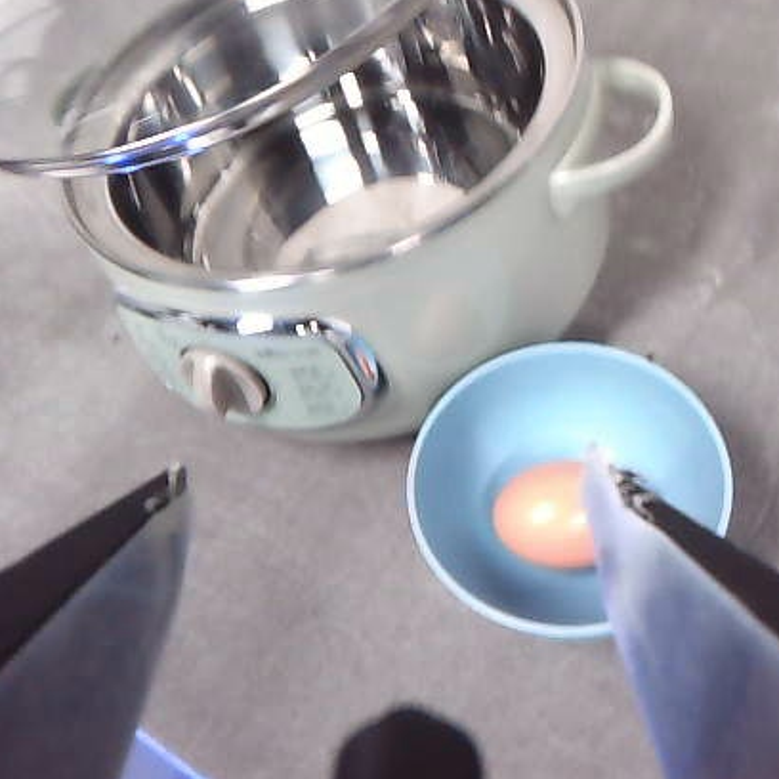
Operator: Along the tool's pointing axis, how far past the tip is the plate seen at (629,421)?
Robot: ~20.7 centimetres.
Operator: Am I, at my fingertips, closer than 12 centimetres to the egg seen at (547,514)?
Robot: No.
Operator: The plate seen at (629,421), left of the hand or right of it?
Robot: Right.
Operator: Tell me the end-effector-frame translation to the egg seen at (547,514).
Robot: Right: 6.0 centimetres, down: 12.0 centimetres, forward: 17.2 centimetres.
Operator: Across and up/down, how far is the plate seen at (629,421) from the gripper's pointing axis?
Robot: Right: 9.9 centimetres, down: 9.8 centimetres.
